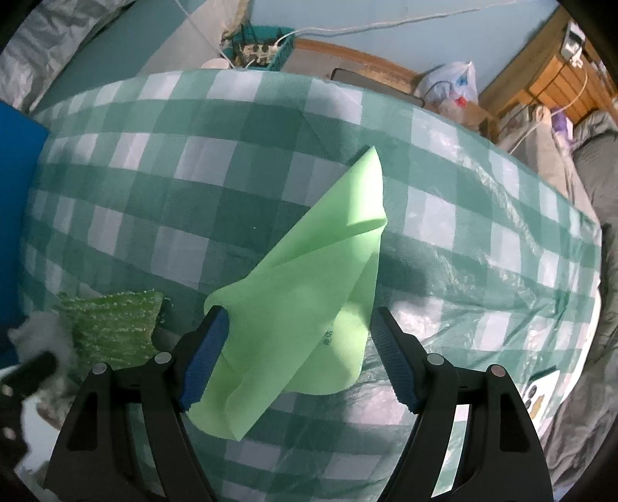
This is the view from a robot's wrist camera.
Prompt: how far point (x=389, y=290) from point (x=236, y=340)
I need it in metres. Digits only.
Response: 0.085

Prompt: How far off is point (x=389, y=290) from whoever took this picture in metres? Digits only.
Response: 0.119

Prompt: point (x=320, y=334) vs point (x=202, y=71), which is further away
Response: point (x=202, y=71)

Prompt: What is the distance between the camera and point (x=281, y=304) in metres? Digits only.
Response: 0.111

Prompt: In this picture, how far from the camera is point (x=449, y=200) in metres? Digits only.
Response: 0.121

Prompt: Give the depth of point (x=236, y=340) relative to the camera. I need it in metres. Digits only.
Response: 0.113

Prompt: From where this photo was taken, how far away is point (x=265, y=100) in metres? Digits only.
Response: 0.127

Prompt: distance from point (x=449, y=200) to point (x=202, y=71) in metres? Digits only.
Response: 0.193

